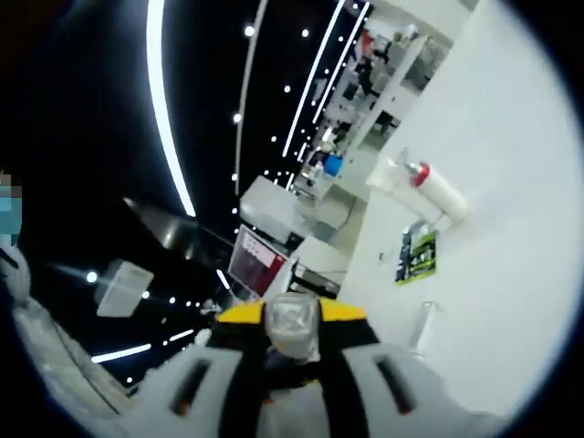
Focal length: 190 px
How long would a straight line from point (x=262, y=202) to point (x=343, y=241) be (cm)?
Roughly 253.1cm.

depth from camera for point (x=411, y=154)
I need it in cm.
58.1cm.

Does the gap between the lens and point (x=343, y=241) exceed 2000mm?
Yes

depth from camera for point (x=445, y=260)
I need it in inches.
Roughly 9.5in.

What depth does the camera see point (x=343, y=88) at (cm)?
Roughly 447.3cm from the viewpoint.

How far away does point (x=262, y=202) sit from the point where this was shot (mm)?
Estimated at 5034mm.

